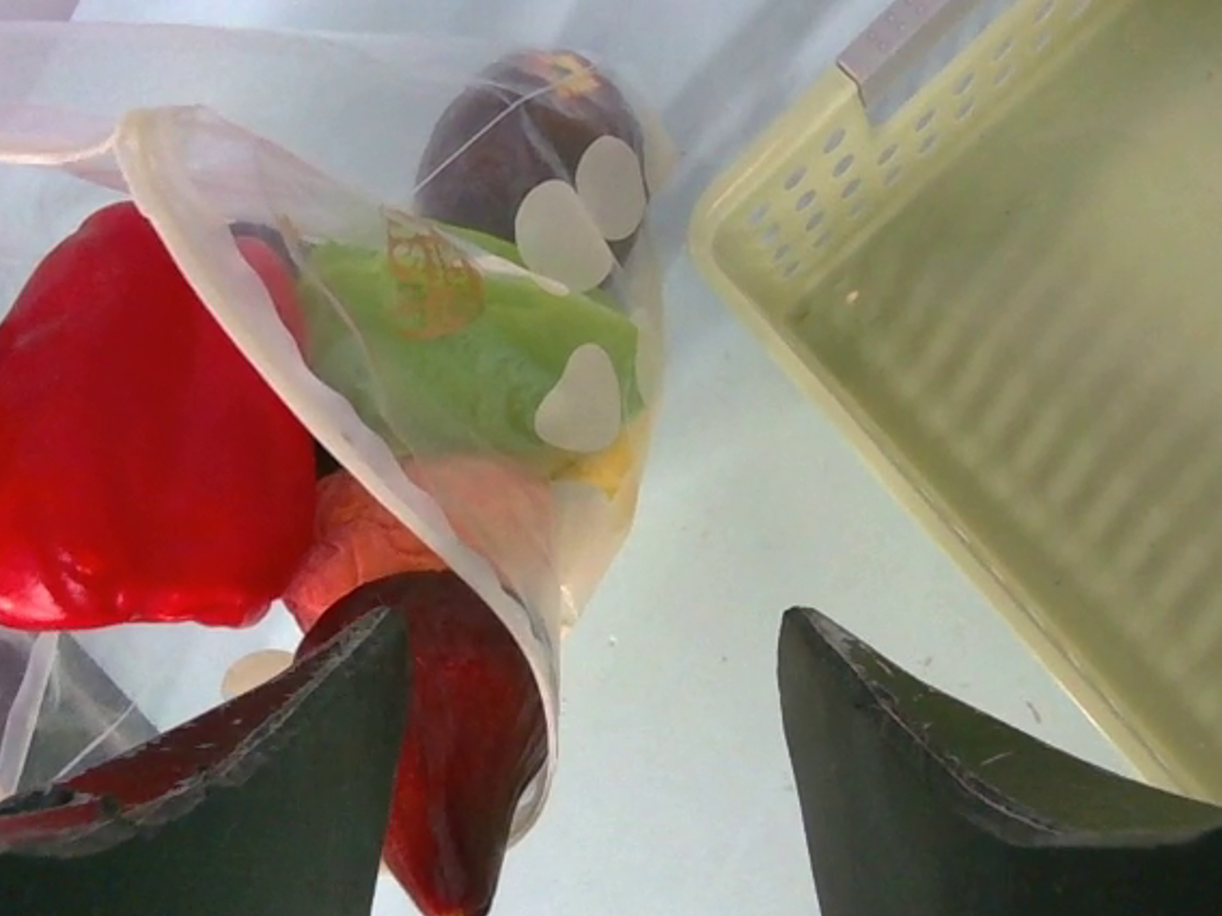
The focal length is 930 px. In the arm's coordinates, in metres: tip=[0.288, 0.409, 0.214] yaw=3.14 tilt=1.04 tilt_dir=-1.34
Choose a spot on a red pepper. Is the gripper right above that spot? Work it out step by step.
Red pepper: pixel (115, 505)
Going straight down, the gripper lands at: (799, 625)
Offset right in the picture: about -0.084 m
Offset up in the picture: about 0.022 m
Picture right, in the arm's axes = (cos(yaw), sin(yaw)) = (cos(3.14), sin(3.14)) = (-1.000, 0.002)
Picture up, in the arm's axes = (-sin(yaw), cos(yaw)) = (-0.002, -1.000)
Move = offset right * picture right + offset up * picture up = -0.084 * (-1.000, 0.002) + 0.022 * (-0.002, -1.000) = (0.084, -0.022) m
Goal = tip + move = (0.288, 0.409) + (0.084, -0.022) = (0.372, 0.387) m
Distance to move = sqrt(0.084^2 + (-0.022)^2) = 0.087 m
Lined up (within 0.02 m)? 0.087 >= 0.02, so no
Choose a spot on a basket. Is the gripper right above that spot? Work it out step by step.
Basket: pixel (1100, 242)
Going straight down, the gripper lands at: (799, 625)
Offset right in the picture: about 0.102 m
Offset up in the picture: about 0.123 m
Picture right, in the arm's axes = (cos(yaw), sin(yaw)) = (cos(3.14), sin(3.14)) = (-1.000, 0.002)
Picture up, in the arm's axes = (-sin(yaw), cos(yaw)) = (-0.002, -1.000)
Move = offset right * picture right + offset up * picture up = 0.102 * (-1.000, 0.002) + 0.123 * (-0.002, -1.000) = (-0.102, -0.123) m
Goal = tip + move = (0.288, 0.409) + (-0.102, -0.123) = (0.186, 0.286) m
Distance to move = sqrt((-0.102)^2 + (-0.123)^2) = 0.160 m
Lined up (within 0.02 m)? 0.160 >= 0.02, so no
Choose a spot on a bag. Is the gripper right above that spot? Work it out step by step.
Bag: pixel (438, 167)
Going straight down, the gripper lands at: (799, 625)
Offset right in the picture: about -0.066 m
Offset up in the picture: about 0.119 m
Picture right, in the arm's axes = (cos(yaw), sin(yaw)) = (cos(3.14), sin(3.14)) = (-1.000, 0.002)
Picture up, in the arm's axes = (-sin(yaw), cos(yaw)) = (-0.002, -1.000)
Move = offset right * picture right + offset up * picture up = -0.066 * (-1.000, 0.002) + 0.119 * (-0.002, -1.000) = (0.066, -0.119) m
Goal = tip + move = (0.288, 0.409) + (0.066, -0.119) = (0.354, 0.290) m
Distance to move = sqrt(0.066^2 + (-0.119)^2) = 0.136 m
Lined up (within 0.02 m)? 0.136 >= 0.02, so no
